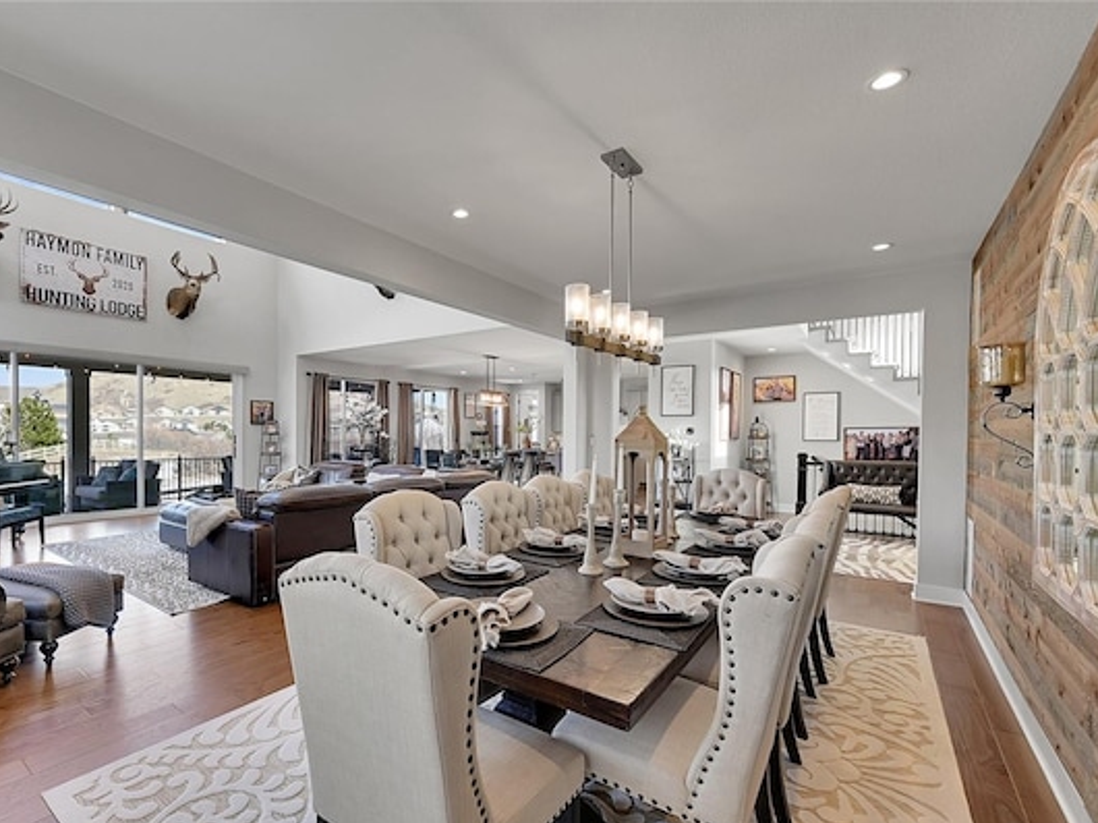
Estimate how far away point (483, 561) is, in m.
2.242
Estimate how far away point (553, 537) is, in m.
2.718
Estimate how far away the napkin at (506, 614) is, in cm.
165.4
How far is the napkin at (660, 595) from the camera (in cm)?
181.8
